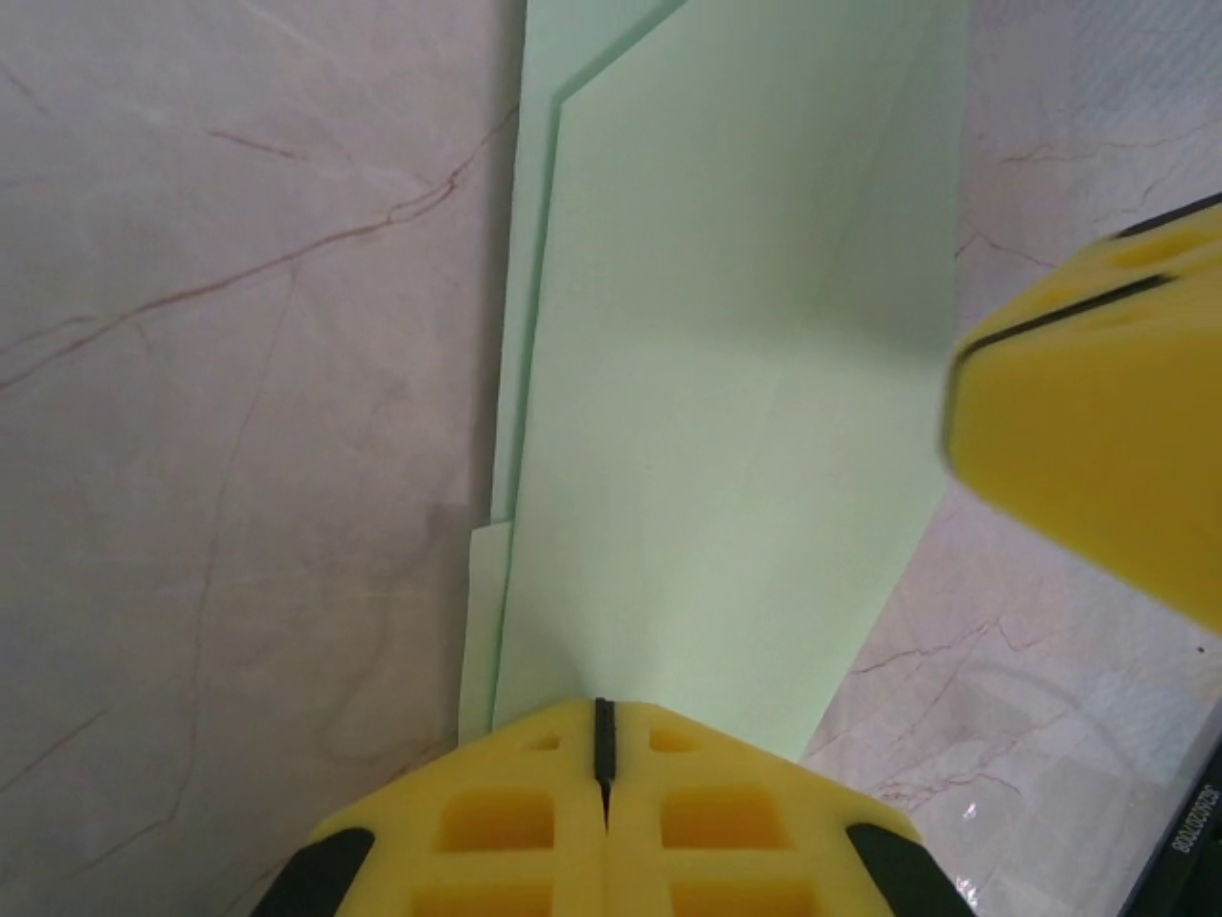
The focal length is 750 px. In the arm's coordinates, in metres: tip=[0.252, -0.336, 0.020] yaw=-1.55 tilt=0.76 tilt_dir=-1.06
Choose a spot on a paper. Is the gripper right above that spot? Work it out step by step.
Paper: pixel (732, 476)
Where the gripper would land: (587, 733)
Gap right in the picture ≈ 0.024 m
Gap up in the picture ≈ 0.031 m
Picture right, in the arm's axes = (cos(yaw), sin(yaw)) = (cos(-1.55), sin(-1.55)) = (0.021, -1.000)
Picture up, in the arm's axes = (-sin(yaw), cos(yaw)) = (1.000, 0.021)
Move = gap right · picture right + gap up · picture up = 0.024 · (0.021, -1.000) + 0.031 · (1.000, 0.021) = (0.032, -0.023) m
Target = tip + move = (0.252, -0.336) + (0.032, -0.023) = (0.284, -0.359) m
Length of the move = √(0.032² + (-0.023)²) = 0.039 m
Lined up (within 0.02 m)? 0.039 ≥ 0.02, so no
